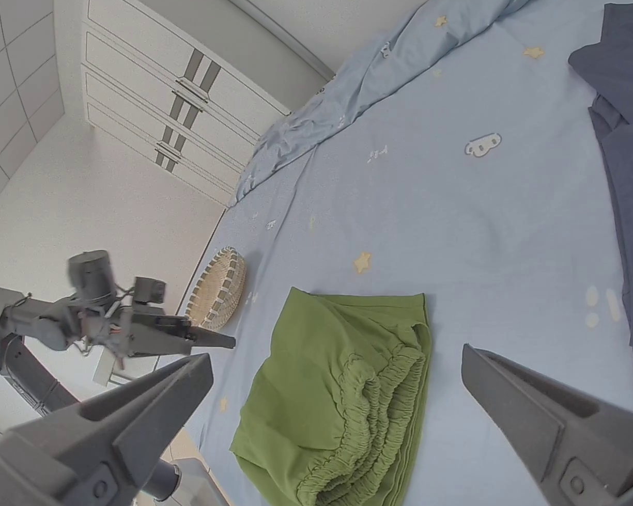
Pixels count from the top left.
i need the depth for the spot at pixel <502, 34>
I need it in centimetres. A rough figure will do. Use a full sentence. The distance between the lens and the spot at pixel <502, 34> is 34 centimetres.
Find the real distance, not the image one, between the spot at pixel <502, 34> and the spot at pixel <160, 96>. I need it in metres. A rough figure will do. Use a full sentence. Measured point to point, the spot at pixel <502, 34> and the spot at pixel <160, 96> are 1.96 metres apart.
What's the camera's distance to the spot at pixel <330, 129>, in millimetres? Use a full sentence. The distance from the camera to the spot at pixel <330, 129> is 758 millimetres.
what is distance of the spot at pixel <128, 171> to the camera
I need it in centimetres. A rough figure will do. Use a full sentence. The camera is separated from the spot at pixel <128, 171> by 263 centimetres.
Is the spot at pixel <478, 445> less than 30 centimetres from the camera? Yes
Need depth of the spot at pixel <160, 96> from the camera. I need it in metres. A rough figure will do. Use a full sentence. The spot at pixel <160, 96> sits 1.51 metres from the camera.
